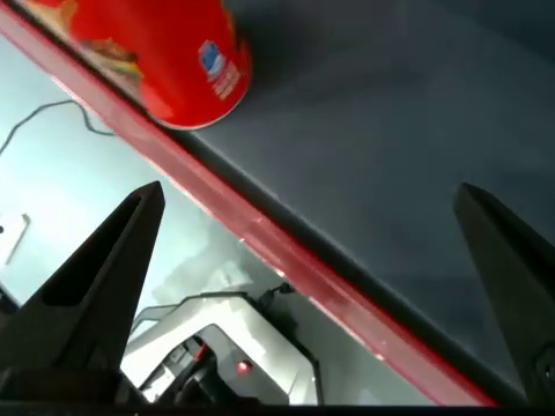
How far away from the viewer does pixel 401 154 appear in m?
0.179

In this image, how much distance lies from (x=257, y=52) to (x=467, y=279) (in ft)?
0.506

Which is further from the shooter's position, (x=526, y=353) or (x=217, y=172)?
(x=217, y=172)

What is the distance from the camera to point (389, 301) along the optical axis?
16.7cm

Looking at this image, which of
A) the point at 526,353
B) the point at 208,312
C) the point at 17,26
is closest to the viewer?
the point at 526,353

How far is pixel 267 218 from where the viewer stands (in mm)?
186

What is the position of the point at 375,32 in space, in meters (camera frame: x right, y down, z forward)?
(0.051, -0.091, 0.196)

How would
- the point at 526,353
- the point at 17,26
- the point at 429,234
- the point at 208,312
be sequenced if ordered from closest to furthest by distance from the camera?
1. the point at 526,353
2. the point at 429,234
3. the point at 17,26
4. the point at 208,312

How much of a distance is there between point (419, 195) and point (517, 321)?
0.091 meters

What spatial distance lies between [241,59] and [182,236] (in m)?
1.082

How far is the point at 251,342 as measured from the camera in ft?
3.062

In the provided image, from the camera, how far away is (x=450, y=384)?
0.156 metres

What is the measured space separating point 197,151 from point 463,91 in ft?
0.445

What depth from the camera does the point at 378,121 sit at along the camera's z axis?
0.606ft

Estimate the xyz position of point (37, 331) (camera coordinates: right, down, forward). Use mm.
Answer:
(-44, 23, 69)

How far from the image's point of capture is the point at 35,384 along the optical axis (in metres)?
0.062

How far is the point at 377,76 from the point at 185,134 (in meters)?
0.104

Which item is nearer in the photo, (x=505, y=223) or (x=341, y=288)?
(x=505, y=223)

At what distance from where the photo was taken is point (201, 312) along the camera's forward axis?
97.9 cm

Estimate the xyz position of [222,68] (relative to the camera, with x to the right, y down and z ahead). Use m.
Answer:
(-0.025, -0.063, 0.171)

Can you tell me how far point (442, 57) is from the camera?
18.6cm

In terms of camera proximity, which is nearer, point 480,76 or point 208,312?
point 480,76

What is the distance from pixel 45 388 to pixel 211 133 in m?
0.154
